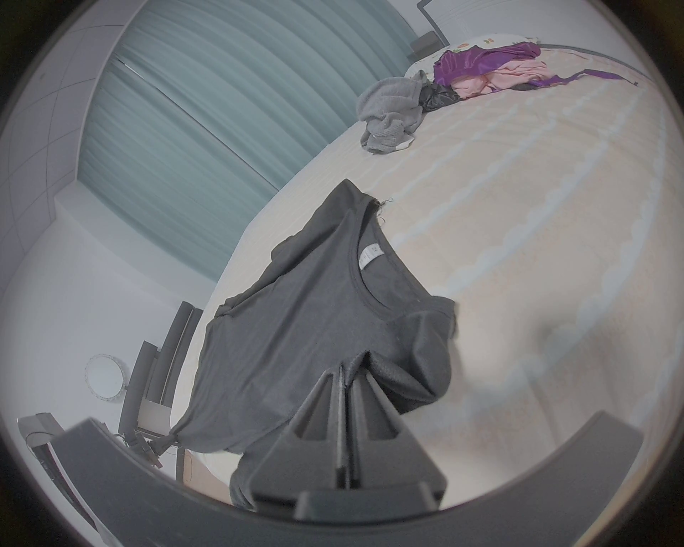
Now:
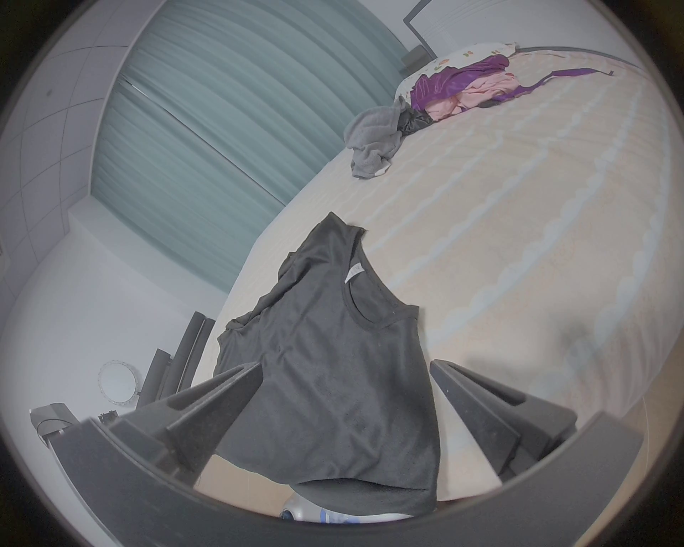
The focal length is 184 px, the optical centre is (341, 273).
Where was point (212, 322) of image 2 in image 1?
[200, 312]
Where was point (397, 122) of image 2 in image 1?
[419, 96]
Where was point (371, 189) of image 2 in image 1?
[394, 163]
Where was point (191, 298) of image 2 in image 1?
[179, 287]
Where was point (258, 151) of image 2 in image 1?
[253, 131]
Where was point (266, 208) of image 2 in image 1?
[259, 193]
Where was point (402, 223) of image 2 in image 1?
[451, 201]
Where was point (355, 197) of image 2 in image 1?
[371, 173]
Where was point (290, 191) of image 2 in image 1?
[284, 175]
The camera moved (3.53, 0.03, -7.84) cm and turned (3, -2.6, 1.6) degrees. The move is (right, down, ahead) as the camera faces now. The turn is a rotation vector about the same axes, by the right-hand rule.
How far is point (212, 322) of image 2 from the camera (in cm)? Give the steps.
Same point in image 1: (200, 312)
Lens distortion: too large to triangulate
Depth by eye ≈ 200.6 cm
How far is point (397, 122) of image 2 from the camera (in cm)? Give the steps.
Same point in image 1: (419, 96)
Lens distortion: too large to triangulate
Depth by eye ≈ 40.7 cm
